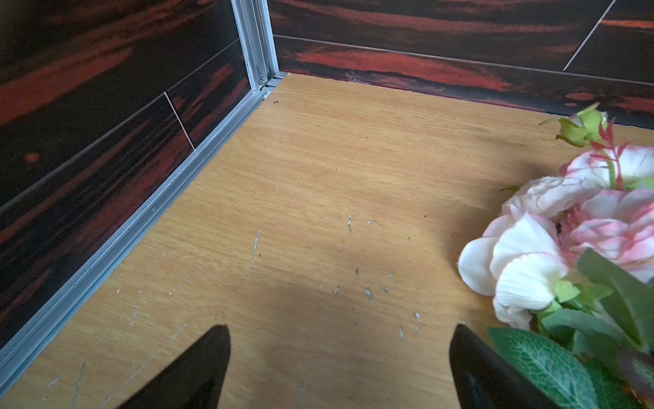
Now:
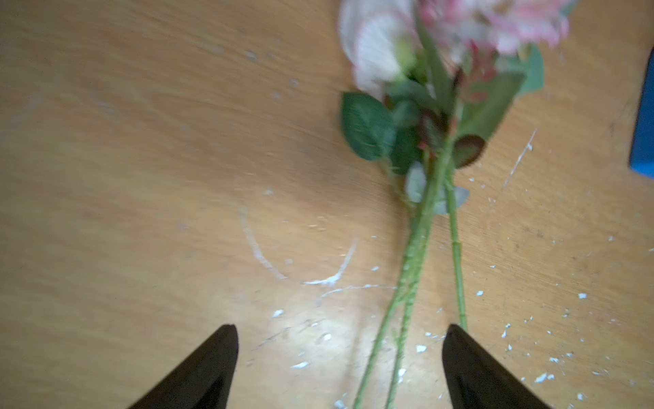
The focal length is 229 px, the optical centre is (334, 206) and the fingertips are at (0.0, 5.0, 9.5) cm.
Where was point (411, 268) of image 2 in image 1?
out of view
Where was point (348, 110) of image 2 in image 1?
[512, 353]
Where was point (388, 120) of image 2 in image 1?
[571, 363]
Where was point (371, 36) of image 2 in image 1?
[515, 273]
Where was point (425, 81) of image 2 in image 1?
[592, 310]
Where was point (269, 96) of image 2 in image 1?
[393, 335]
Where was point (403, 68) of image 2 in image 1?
[557, 298]
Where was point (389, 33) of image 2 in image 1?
[538, 270]
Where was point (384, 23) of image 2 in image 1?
[531, 262]
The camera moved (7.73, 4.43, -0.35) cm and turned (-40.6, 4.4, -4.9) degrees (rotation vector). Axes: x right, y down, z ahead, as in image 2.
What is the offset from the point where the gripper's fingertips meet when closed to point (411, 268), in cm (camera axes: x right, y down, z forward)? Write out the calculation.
Match in image 1: out of view, so can't triangulate
Depth by eye ≈ 19.1 cm
Right of the camera ≈ 6.4 cm
Down from the camera ≈ 4.9 cm
From the fingertips = (right, down, depth) − fingertips = (6.4, 4.9, 19.1) − (0.0, 5.0, 9.5) = (6.4, -0.1, 9.6) cm
If I closed now, would that point be between the fingertips? no
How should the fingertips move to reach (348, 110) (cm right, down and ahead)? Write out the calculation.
Match in image 1: (512, 353)
Lens distortion: small
Corrected for the turn = (512, 353) rotated by (40.6, -4.4, 4.9) degrees = (456, 183)
Parallax in x = 456 − 348 = 108 px
Pixels from centre = 456 − 334 = 122 px
Depth = (focal length × move right − pixels from centre × move ahead) / parallax = (229 × 7.73 − 122 × (-0.35)) / 108 = (1770.17 − (-42.7)) / 108 = 1812.87 / 108 = 16.8 cm
Right of the camera ≈ 1.0 cm
Down from the camera ≈ -6.6 cm
From the fingertips = (right, down, depth) − fingertips = (1.0, -6.6, 16.8) − (0.0, 5.0, 9.5) = (1.0, -11.6, 7.3) cm
If I closed now, would that point be between the fingertips? no
